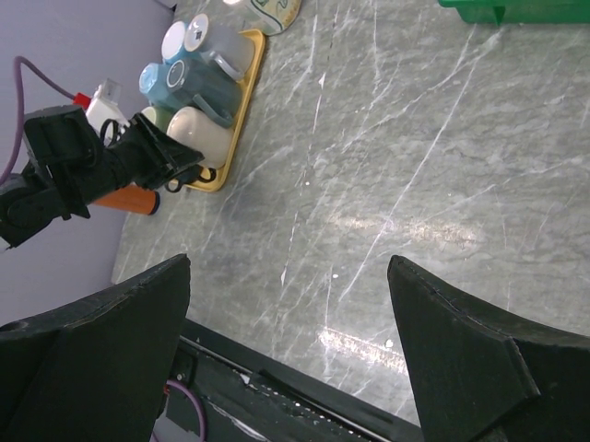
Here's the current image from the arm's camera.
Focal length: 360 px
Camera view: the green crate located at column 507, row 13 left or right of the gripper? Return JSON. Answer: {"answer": "right"}
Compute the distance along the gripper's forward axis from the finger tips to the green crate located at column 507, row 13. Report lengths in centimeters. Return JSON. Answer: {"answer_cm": 33.3}
